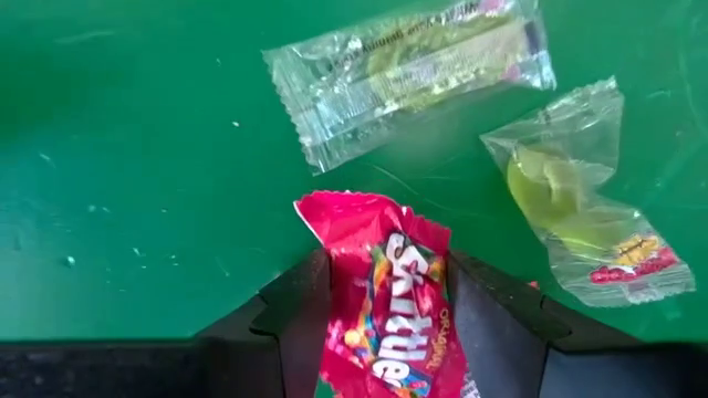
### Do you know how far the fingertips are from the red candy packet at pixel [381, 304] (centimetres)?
1.4 centimetres

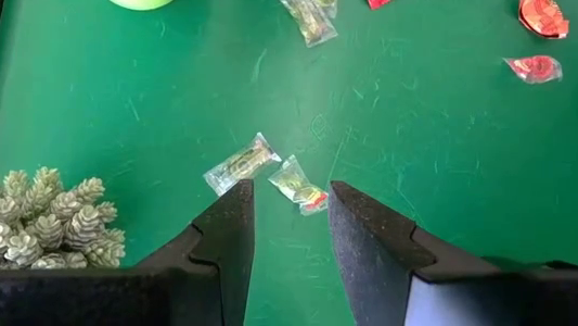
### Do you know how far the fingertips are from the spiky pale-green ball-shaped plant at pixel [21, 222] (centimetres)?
24.7 centimetres

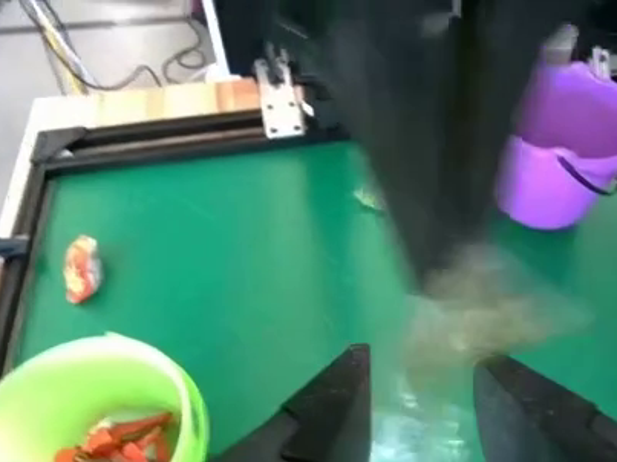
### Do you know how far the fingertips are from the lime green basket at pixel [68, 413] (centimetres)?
38.7 centimetres

